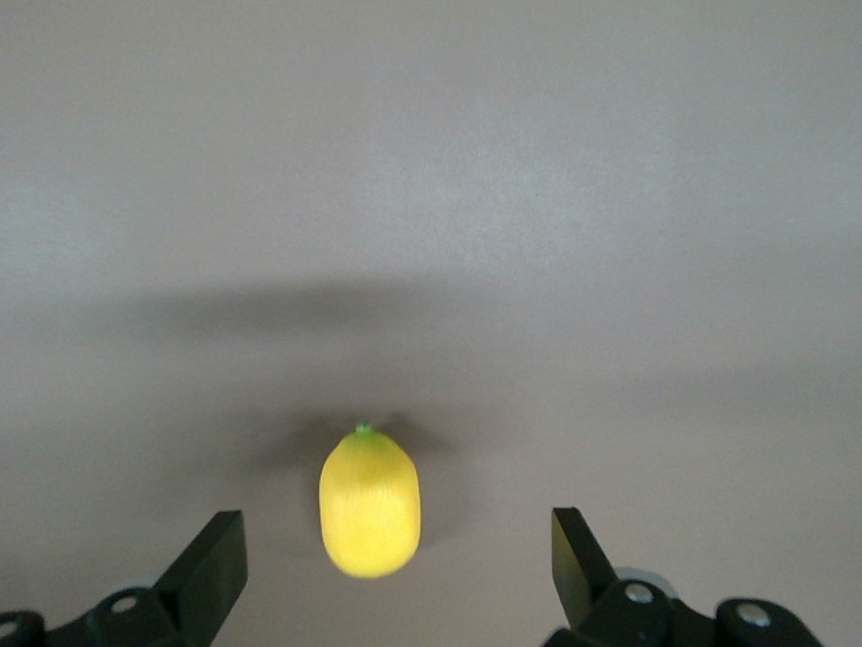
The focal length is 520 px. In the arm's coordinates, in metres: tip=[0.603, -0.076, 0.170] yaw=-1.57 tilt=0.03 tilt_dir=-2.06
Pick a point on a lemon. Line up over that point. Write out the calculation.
Lemon: pixel (369, 500)
Going straight down, the gripper lands at: (408, 386)
Gap right in the image ≈ -0.021 m
Gap up in the image ≈ -0.049 m
Image right, in the arm's axes = (cos(yaw), sin(yaw)) = (cos(-1.57), sin(-1.57)) = (0.001, -1.000)
Image up, in the arm's axes = (-sin(yaw), cos(yaw)) = (1.000, 0.001)
Move = gap right × image right + gap up × image up = -0.021 × (0.001, -1.000) + (-0.049) × (1.000, 0.001) = (-0.049, 0.021) m
Goal = tip + move = (0.603, -0.076) + (-0.049, 0.021) = (0.554, -0.055) m
Distance to move = √((-0.049)² + 0.021²) = 0.053 m
Lined up before the move (within 0.02 m)? 0.053 ≥ 0.02, so no
